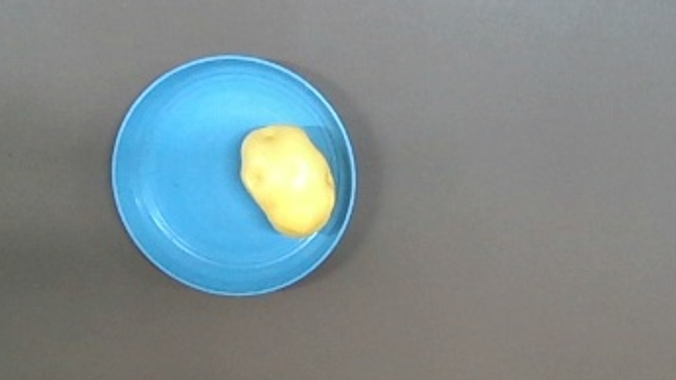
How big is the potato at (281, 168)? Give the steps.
Real span: about 9.4 cm
Edges: (253, 130), (323, 224)
Apparent span = sqrt((323 - 253)^2 + (224 - 130)^2) = 117 px
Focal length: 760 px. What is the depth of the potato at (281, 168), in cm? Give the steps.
Depth = focal length * real span / apparent span = 760 * 9.4 / 117 = 61.1 cm
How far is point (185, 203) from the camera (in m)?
0.641
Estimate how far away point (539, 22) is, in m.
0.621
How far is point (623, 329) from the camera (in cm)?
66.8
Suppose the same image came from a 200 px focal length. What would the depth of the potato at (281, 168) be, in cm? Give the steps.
Depth = focal length * real span / apparent span = 200 * 9.4 / 117 = 16.1 cm
